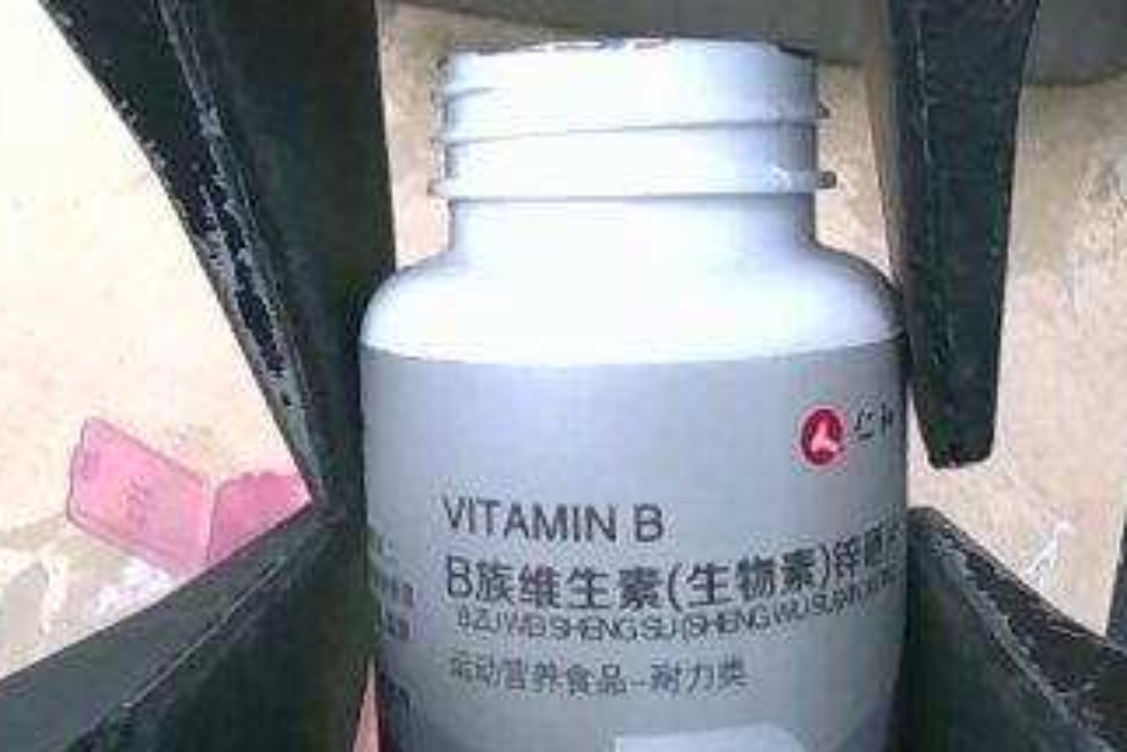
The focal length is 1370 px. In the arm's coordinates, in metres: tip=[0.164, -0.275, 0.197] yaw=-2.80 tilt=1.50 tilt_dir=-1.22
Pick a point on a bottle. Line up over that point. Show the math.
Bottle: pixel (635, 393)
Where the gripper would land: (625, 543)
Offset right in the picture ≈ 0.007 m
Offset up in the picture ≈ -0.011 m (as if seen from straight overhead; perspective puts the point's pixel above the landing spot)
Picture right, in the arm's axes = (cos(yaw), sin(yaw)) = (cos(-2.80), sin(-2.80)) = (-0.942, -0.335)
Picture up, in the arm's axes = (-sin(yaw), cos(yaw)) = (0.335, -0.942)
Move = offset right * picture right + offset up * picture up = 0.007 * (-0.942, -0.335) + (-0.011) * (0.335, -0.942) = (-0.010, 0.008) m
Goal = tip + move = (0.164, -0.275) + (-0.010, 0.008) = (0.154, -0.267) m
Length of the move = sqrt((-0.010)^2 + 0.008^2) = 0.013 m
Lined up before moving (within 0.02 m)? 0.013 < 0.02, so yes
